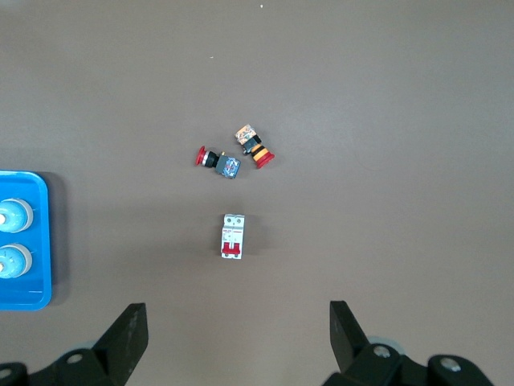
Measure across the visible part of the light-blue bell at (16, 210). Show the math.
True size: about 6.0 cm
Edges: (16, 199), (16, 232)
Size in pixels = 232 - 199 = 33 px
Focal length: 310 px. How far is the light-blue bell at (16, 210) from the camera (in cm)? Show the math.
Distance = focal length * true size / size in pixels = 310 * 6.0 / 33 = 56.4 cm
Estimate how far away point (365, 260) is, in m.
0.609
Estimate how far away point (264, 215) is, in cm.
59.8
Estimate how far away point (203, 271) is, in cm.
60.8
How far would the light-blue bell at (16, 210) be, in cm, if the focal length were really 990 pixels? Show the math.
Distance = focal length * true size / size in pixels = 990 * 6.0 / 33 = 180.0 cm
